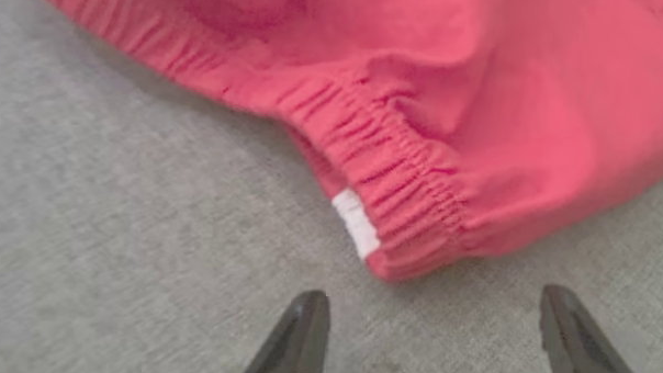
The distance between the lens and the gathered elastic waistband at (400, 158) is 0.124 meters.
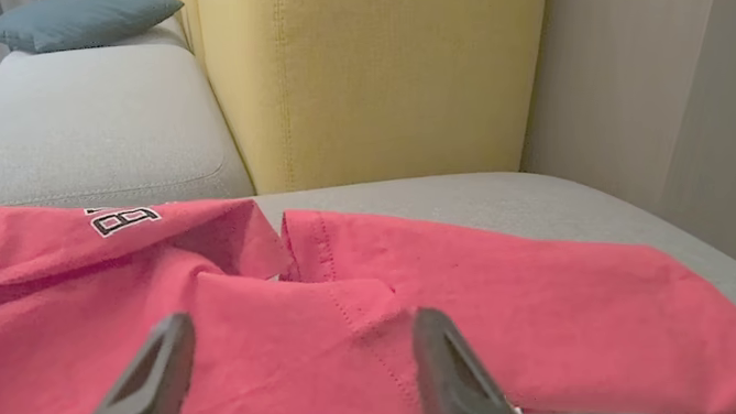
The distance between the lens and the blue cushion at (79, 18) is 1.518 meters.
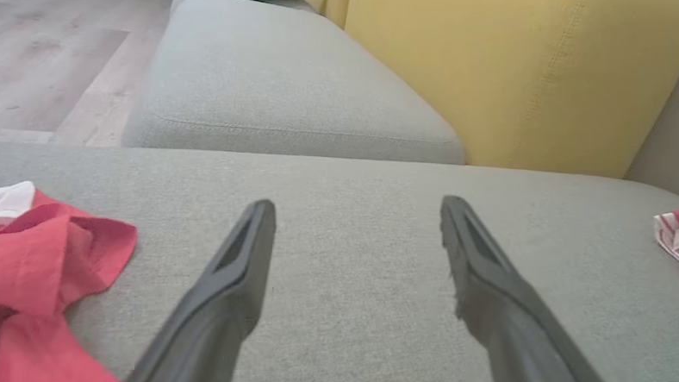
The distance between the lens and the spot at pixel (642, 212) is 0.509 meters.
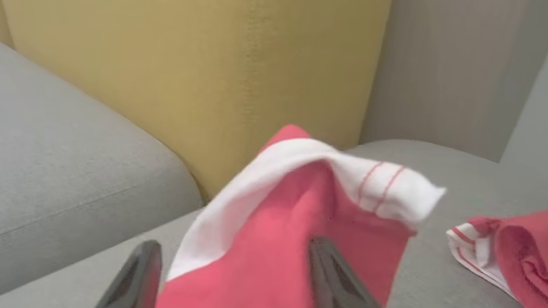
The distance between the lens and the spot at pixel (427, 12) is 0.638 meters.
